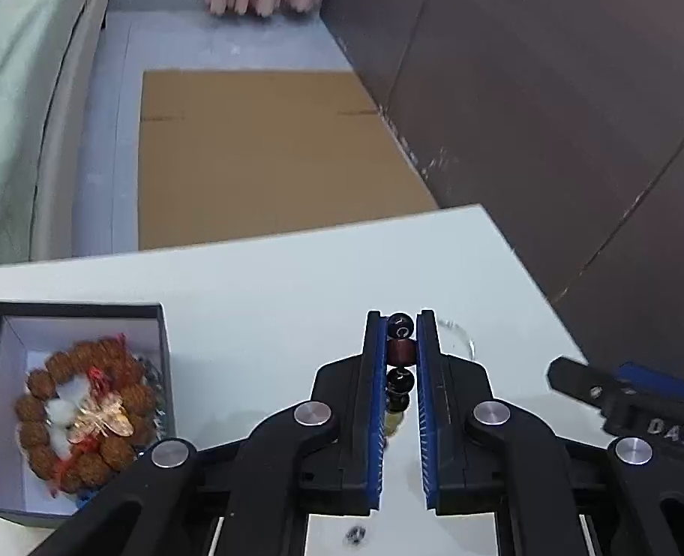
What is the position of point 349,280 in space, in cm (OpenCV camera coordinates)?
(0.5, 0.2, 35.3)

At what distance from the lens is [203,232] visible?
35.93 inches

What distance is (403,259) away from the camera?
376 millimetres

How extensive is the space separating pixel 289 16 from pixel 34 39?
4.391 ft

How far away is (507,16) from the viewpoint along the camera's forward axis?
2.525 feet

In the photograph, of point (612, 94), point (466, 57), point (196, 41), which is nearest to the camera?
point (612, 94)

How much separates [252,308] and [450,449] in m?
0.257

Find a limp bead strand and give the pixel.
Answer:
[400, 355]

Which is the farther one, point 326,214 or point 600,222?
point 326,214

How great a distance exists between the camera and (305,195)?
1.035 meters

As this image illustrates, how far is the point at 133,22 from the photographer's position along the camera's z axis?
52.61 inches

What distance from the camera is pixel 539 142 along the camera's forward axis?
2.537 ft

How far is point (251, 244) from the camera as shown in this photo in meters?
0.351

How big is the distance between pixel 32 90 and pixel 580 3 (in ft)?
2.803

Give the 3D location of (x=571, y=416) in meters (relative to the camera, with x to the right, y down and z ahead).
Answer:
(0.171, 0.112, 0.311)

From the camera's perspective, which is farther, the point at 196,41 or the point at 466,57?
the point at 196,41

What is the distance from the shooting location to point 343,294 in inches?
13.55

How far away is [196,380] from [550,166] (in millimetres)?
720
